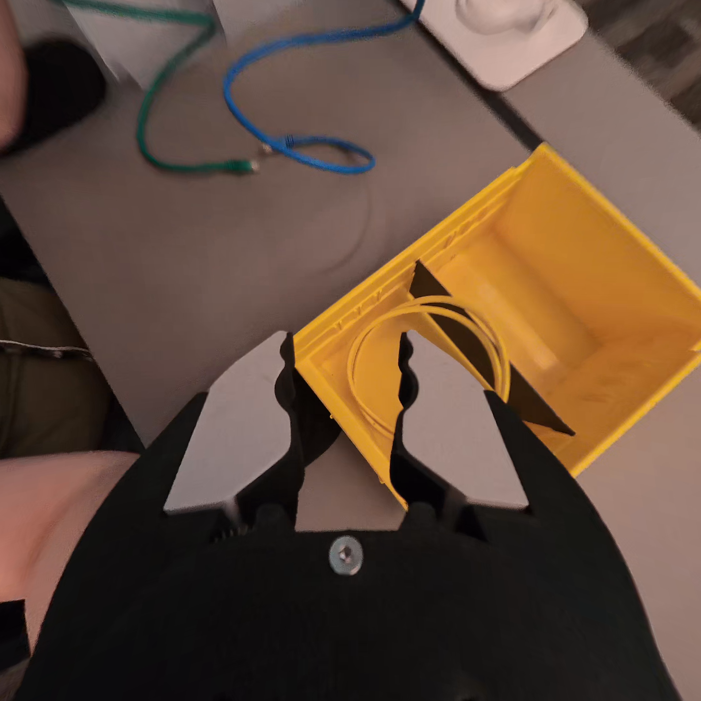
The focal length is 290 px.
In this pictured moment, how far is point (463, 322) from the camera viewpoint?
257mm

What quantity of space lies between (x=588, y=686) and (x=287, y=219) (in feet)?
1.310

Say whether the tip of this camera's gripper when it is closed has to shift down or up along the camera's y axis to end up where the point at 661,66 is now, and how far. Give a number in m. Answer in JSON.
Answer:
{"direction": "up", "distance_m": 1.142}

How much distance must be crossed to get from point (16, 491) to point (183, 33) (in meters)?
0.521

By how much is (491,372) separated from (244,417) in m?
0.274

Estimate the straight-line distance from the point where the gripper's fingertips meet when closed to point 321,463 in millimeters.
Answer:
219

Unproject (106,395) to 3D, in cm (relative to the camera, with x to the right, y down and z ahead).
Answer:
(-36.4, 6.7, 43.9)

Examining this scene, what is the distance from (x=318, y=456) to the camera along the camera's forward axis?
311mm

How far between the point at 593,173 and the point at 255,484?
49.8 cm

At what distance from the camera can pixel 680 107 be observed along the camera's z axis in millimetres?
1162

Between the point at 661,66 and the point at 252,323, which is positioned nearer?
the point at 252,323

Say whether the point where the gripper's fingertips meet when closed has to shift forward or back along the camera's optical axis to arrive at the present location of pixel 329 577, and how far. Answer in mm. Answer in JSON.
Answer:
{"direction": "back", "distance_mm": 97}

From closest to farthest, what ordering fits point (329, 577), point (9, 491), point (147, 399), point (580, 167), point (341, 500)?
point (329, 577)
point (9, 491)
point (341, 500)
point (147, 399)
point (580, 167)

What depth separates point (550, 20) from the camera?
1.272ft

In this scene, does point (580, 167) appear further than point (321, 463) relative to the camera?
Yes

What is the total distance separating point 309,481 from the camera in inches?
12.46

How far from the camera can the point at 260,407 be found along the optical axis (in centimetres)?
8.6

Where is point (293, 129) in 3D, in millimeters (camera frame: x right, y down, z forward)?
(-74, -287, 381)

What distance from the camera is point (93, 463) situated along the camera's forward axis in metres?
0.224

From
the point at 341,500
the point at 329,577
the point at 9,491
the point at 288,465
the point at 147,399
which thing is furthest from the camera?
the point at 147,399

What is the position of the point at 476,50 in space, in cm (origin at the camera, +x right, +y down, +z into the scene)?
(16.5, -39.3, 38.5)

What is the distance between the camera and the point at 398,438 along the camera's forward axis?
0.251 ft

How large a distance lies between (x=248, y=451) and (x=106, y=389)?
501mm

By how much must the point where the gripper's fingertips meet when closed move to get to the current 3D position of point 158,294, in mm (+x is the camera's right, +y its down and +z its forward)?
(-229, -61, 208)

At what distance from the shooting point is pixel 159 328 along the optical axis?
347 mm

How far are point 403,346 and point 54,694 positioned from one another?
0.112 m

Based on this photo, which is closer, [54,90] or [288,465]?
[288,465]
